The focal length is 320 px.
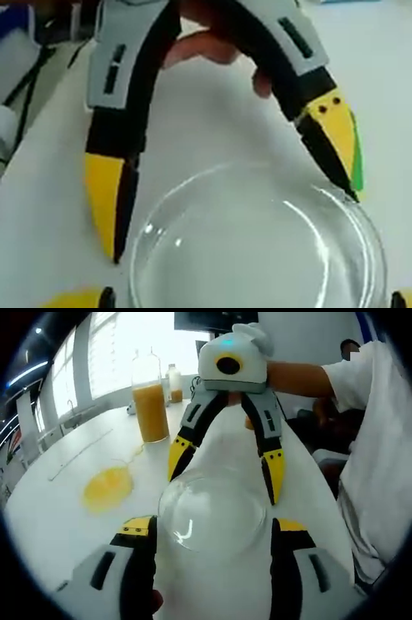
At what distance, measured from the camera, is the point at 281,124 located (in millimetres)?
206

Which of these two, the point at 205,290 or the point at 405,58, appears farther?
the point at 405,58

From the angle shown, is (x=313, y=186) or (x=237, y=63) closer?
(x=313, y=186)

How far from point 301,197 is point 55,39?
4.479 ft

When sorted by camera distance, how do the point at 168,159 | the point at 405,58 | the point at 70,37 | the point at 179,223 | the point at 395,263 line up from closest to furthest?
the point at 395,263
the point at 179,223
the point at 168,159
the point at 405,58
the point at 70,37

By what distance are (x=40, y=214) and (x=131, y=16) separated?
0.386 ft

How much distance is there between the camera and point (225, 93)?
0.24 meters

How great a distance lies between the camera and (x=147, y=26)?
149mm

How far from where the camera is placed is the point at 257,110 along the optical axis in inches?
8.64

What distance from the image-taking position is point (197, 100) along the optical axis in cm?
23.4

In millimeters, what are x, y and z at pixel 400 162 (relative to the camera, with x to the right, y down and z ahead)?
(117, 6, 171)

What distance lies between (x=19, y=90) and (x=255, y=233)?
201.4 cm

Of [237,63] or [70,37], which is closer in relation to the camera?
[237,63]

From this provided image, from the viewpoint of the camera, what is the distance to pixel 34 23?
4.020 ft

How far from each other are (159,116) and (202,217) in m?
0.09

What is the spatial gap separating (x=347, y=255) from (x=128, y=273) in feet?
0.33

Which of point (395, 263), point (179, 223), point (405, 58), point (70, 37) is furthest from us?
point (70, 37)

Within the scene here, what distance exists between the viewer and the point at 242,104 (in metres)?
0.23

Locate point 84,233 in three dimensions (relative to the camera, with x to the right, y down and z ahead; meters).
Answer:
(-0.063, 0.041, 0.155)

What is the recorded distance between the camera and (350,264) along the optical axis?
12.9cm

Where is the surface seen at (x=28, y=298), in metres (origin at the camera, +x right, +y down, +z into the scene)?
(-0.088, 0.068, 0.127)

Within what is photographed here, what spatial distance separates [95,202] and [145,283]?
0.04m

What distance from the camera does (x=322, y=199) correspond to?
0.521 ft
